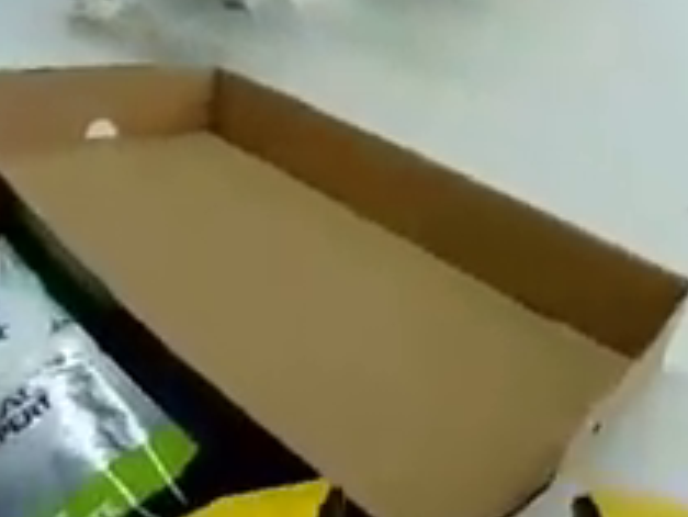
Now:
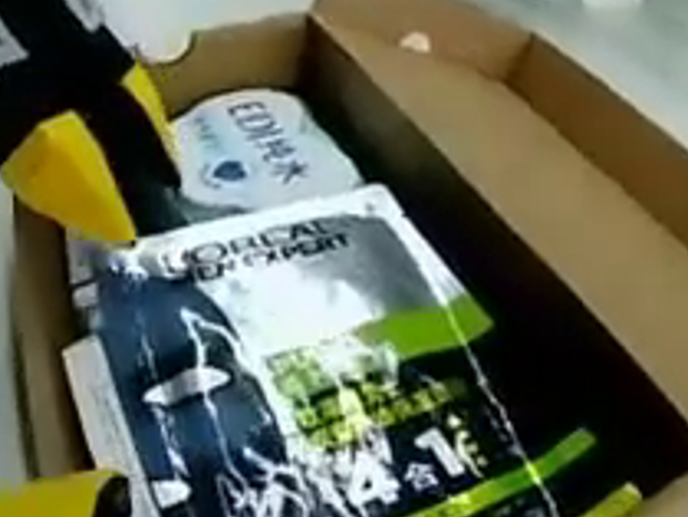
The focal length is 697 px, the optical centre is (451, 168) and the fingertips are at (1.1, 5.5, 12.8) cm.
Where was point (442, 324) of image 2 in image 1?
[148, 465]
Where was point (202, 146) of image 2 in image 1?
out of view
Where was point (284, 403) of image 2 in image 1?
out of view
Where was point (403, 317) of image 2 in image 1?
[115, 467]
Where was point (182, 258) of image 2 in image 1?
out of view
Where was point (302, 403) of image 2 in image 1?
out of view
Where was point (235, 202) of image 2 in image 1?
out of view
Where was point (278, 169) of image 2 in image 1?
out of view
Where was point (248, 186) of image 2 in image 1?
out of view
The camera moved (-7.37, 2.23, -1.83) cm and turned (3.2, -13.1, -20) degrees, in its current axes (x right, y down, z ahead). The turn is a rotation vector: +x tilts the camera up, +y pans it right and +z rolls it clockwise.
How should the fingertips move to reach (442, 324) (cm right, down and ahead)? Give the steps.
In image 1: (148, 465)
Lens distortion: too large to triangulate
Depth ≈ 22.0 cm
Right of the camera = (x - centre x) * depth / focal length = (442 - 451) * 22.0 / 697 = -0.3 cm
Down from the camera = (y - centre y) * depth / focal length = (324 - 168) * 22.0 / 697 = 4.9 cm
Offset = (right, down, depth) - fingertips = (-0.3, 4.9, 22.0) - (1.1, 5.5, 12.8) = (-1.4, -0.6, 9.2) cm
Between the fingers? no
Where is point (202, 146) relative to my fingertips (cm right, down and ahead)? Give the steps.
In image 1: out of view, so can't triangulate
Depth ≈ 28.7 cm
Right of the camera ≈ -10.7 cm
Down from the camera ≈ -0.9 cm
Offset = (right, down, depth) - fingertips = (-10.7, -0.9, 28.7) - (1.1, 5.5, 12.8) = (-11.8, -6.4, 15.9) cm
Between the fingers? no
